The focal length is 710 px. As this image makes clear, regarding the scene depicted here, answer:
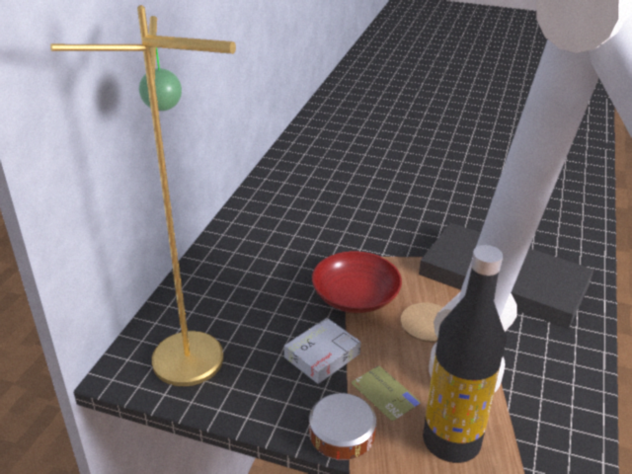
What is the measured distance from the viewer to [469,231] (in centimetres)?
123.5

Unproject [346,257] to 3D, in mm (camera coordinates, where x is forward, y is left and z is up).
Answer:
(1179, -50, -34)

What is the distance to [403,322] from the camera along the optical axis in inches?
42.82

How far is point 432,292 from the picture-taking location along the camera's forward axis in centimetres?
115.1

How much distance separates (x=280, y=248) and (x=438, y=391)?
48.6cm

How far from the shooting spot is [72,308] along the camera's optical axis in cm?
93.3

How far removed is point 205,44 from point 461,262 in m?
0.62

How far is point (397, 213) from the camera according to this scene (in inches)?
52.62

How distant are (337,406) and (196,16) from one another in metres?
0.63

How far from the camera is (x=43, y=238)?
2.774 feet

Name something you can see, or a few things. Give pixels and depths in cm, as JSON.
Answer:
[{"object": "card", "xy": [385, 393], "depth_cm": 97.6}, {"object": "bottle", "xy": [466, 365], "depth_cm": 78.6}, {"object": "ball", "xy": [164, 90], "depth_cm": 84.0}, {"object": "box", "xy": [322, 350], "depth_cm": 100.8}]

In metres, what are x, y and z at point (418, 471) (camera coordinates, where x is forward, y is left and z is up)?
(0.876, -0.126, -0.290)

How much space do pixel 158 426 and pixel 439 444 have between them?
1.226 ft

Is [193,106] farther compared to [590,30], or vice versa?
[193,106]

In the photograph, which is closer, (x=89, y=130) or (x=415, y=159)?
(x=89, y=130)

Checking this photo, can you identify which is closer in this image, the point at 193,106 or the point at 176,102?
the point at 176,102

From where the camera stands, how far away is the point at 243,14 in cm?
126.7

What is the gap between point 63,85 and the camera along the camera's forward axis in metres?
0.82
